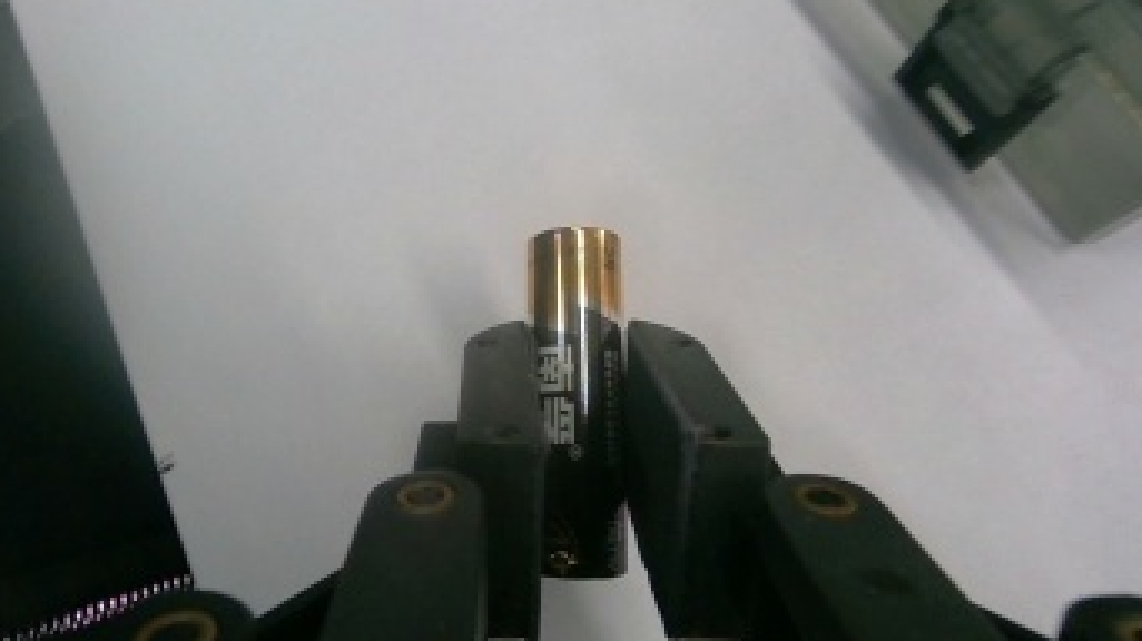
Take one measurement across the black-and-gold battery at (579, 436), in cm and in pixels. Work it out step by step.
True span ≈ 4.7 cm
Opposite edges: (572, 228), (585, 575)
Span in pixels = √((585 − 572)² + (575 − 228)²) = 347 px
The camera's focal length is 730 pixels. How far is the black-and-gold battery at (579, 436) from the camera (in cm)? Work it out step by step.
Depth = focal length × true span / span in pixels = 730 × 4.7 / 347 = 9.9 cm
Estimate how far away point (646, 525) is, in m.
0.088
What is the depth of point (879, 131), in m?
0.161
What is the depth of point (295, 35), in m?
0.177
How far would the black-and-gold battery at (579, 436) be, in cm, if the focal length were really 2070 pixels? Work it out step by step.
Depth = focal length × true span / span in pixels = 2070 × 4.7 / 347 = 28.0 cm
